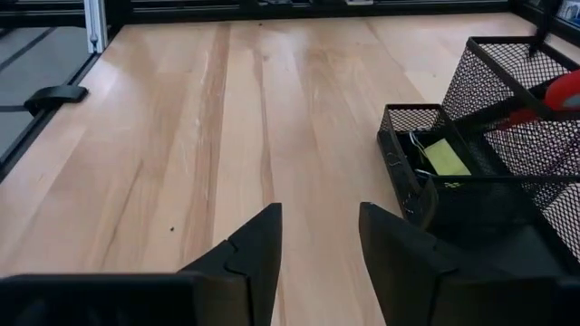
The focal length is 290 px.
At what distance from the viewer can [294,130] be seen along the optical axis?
0.994 feet

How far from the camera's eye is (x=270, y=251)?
0.261ft

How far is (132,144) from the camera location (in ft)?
0.94

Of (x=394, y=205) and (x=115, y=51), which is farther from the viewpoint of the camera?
(x=115, y=51)

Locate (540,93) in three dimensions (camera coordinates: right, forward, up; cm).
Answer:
(15.8, 18.4, 4.5)

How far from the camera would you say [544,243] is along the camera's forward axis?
0.21 m

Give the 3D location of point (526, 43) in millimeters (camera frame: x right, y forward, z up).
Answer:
(183, 224, 94)

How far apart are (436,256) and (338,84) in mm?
330

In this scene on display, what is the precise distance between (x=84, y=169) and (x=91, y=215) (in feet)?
0.19

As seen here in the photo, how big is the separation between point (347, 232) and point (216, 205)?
0.347 ft

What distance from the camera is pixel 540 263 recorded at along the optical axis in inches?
7.86

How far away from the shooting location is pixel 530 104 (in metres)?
0.18

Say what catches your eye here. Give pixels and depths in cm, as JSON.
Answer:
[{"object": "organizer", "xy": [480, 154], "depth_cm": 22.5}]

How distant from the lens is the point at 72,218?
225mm

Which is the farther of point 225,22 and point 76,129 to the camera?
point 225,22

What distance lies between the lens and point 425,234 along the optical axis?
0.07 meters

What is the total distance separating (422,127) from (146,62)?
371 millimetres

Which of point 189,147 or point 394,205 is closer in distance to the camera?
point 394,205
